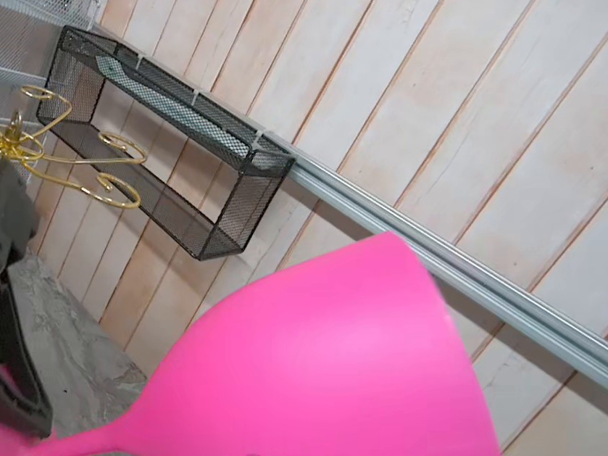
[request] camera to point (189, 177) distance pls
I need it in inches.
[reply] 28 in
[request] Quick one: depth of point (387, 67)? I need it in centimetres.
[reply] 62 cm
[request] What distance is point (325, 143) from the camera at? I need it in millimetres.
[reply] 643 mm
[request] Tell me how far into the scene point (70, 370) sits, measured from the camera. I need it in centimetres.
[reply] 62 cm
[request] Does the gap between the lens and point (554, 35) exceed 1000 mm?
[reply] no
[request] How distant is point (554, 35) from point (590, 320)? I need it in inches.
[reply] 10 in
